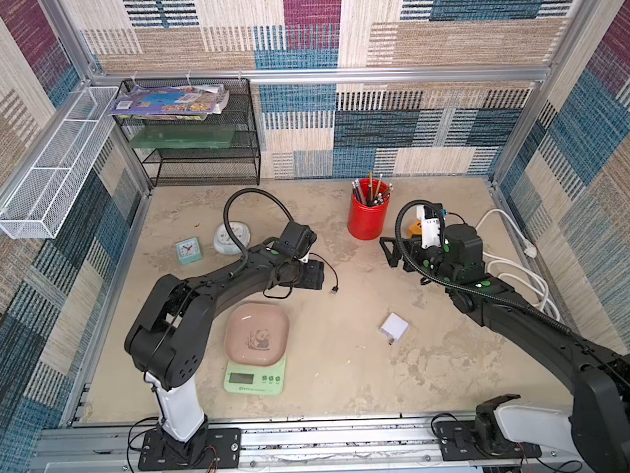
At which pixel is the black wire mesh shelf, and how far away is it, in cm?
(223, 145), 96.2 cm
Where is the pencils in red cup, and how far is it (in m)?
(370, 195), 1.036 m
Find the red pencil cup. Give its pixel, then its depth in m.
(365, 225), 1.037 m
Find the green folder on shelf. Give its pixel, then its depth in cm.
(149, 136), 101.3 cm
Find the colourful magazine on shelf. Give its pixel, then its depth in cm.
(172, 100), 84.3 cm
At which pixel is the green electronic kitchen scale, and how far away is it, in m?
(271, 377), 0.818 m
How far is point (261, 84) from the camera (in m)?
1.002
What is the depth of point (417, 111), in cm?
108.1
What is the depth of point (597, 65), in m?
0.830
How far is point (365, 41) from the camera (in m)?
0.908
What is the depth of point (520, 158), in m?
1.140
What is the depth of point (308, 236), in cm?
77.0
